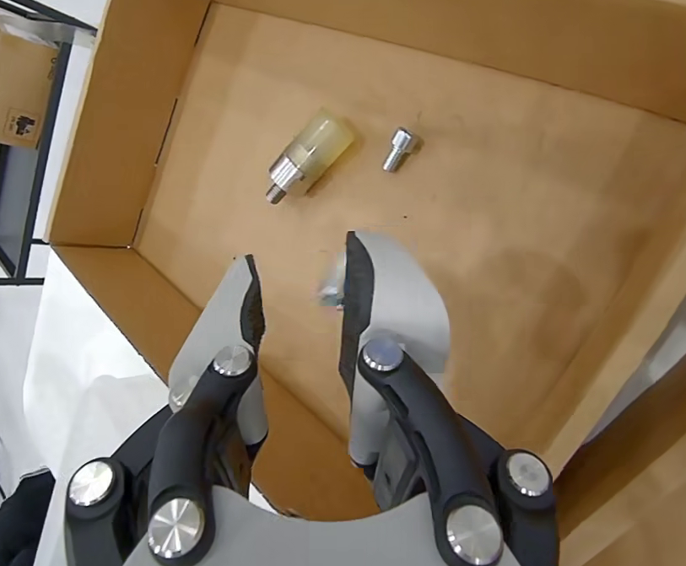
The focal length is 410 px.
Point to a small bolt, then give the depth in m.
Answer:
(402, 149), 0.198 m

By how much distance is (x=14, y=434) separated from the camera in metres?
1.930

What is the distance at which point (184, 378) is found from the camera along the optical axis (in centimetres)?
8.9

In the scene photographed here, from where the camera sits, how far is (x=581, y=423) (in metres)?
0.114

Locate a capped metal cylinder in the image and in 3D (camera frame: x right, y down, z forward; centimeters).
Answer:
(311, 153), at (-2.0, -7.3, 21.9)

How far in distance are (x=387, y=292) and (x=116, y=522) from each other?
6.9 centimetres

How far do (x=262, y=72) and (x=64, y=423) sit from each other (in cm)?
38.2

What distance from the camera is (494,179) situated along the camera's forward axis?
0.599ft

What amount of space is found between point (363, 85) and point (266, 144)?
0.073m

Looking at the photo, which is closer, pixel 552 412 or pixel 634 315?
pixel 634 315

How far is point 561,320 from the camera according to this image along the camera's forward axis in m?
0.173

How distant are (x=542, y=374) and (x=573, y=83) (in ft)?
0.409

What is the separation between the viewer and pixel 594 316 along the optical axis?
166 millimetres

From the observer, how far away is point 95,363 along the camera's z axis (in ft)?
1.223

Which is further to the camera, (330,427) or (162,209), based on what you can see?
(162,209)

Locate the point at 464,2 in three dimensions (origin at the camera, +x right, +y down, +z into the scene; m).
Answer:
(0.045, -0.107, 0.141)

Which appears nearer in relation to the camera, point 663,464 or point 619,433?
point 663,464

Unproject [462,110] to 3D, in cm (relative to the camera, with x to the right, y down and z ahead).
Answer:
(5.6, -8.5, 18.8)

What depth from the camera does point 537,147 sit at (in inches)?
6.77
